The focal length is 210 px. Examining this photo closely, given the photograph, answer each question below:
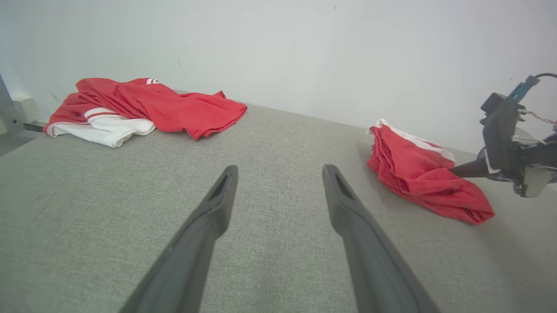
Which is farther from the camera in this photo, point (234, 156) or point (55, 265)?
point (234, 156)

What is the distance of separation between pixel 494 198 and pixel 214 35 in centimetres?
73.1

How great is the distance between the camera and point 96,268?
16.3 cm

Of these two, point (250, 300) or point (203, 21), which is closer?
point (250, 300)

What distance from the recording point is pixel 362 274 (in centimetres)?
6.4

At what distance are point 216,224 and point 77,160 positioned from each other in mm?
279

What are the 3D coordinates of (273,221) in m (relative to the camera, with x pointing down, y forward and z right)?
(0.061, 0.225, -0.006)

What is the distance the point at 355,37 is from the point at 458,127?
1.488ft

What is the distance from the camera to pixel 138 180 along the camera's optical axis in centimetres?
23.5

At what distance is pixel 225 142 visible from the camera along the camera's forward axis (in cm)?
31.9

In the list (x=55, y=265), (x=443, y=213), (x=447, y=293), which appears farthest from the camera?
(x=443, y=213)

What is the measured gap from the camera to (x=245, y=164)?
0.284 metres

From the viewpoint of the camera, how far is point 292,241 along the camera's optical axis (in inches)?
8.32

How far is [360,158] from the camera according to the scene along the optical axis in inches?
13.82

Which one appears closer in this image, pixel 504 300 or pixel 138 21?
pixel 504 300

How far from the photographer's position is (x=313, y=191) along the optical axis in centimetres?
26.7

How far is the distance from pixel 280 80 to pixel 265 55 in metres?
0.081

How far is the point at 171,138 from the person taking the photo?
11.99 inches

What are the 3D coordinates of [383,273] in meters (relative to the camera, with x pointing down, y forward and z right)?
(0.031, 0.058, 0.030)

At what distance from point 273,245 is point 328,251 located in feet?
0.187

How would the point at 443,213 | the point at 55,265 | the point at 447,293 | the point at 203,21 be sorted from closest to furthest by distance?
the point at 55,265 → the point at 447,293 → the point at 443,213 → the point at 203,21

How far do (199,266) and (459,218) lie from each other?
0.339 m

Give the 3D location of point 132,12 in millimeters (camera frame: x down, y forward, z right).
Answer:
(-425, 560, -410)
